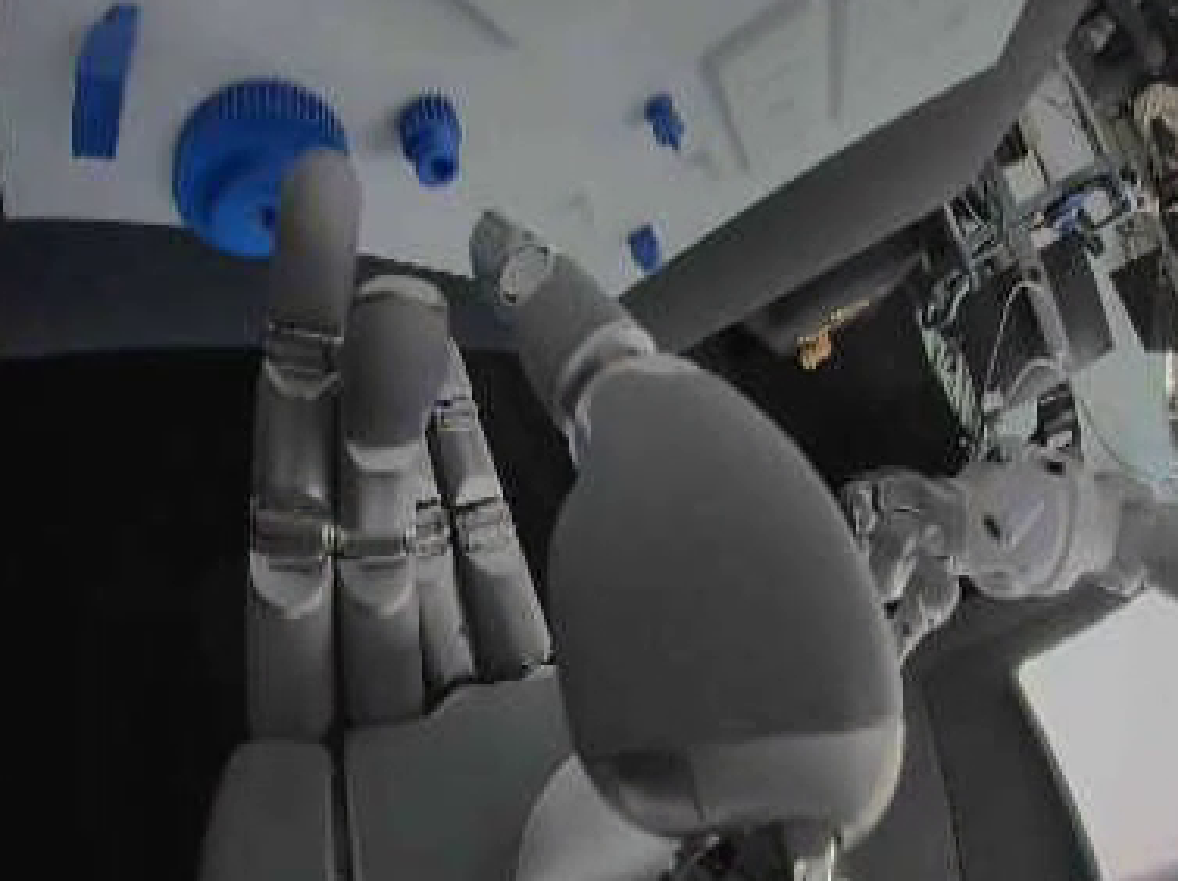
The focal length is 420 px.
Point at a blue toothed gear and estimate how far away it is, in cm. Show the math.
Location: (429, 132)
Edge pixels: (429, 95), (429, 185)
Size in pixels = 185 - 95 = 90 px
Actual size ≈ 2.6 cm
Depth = focal length × actual size / size in pixels = 420 × 2.6 / 90 = 12.1 cm
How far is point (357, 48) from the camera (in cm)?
9.6
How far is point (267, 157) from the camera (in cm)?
9.5
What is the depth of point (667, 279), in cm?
39.0
